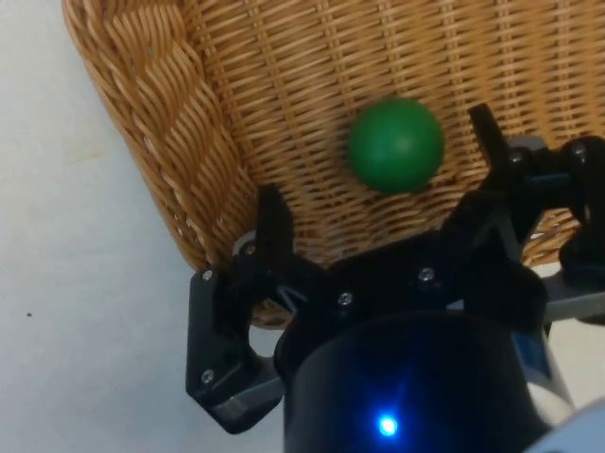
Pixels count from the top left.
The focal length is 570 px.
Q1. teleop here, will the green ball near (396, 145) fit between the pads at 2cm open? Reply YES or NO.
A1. NO.

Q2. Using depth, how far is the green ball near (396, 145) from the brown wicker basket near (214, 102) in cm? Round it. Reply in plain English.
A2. In the real scene, the green ball near (396, 145) and the brown wicker basket near (214, 102) are separated by 9cm, point to point.

